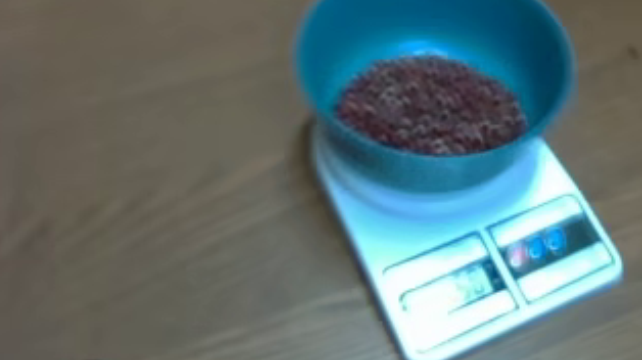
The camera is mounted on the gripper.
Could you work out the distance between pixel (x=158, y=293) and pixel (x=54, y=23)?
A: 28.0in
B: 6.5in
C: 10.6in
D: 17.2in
C
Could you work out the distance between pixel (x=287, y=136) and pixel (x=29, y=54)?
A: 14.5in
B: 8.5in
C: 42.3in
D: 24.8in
B
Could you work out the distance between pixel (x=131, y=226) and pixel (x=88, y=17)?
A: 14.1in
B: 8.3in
B
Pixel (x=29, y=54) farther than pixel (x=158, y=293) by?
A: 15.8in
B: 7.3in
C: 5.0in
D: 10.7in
C
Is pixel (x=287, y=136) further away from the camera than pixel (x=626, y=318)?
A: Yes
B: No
A
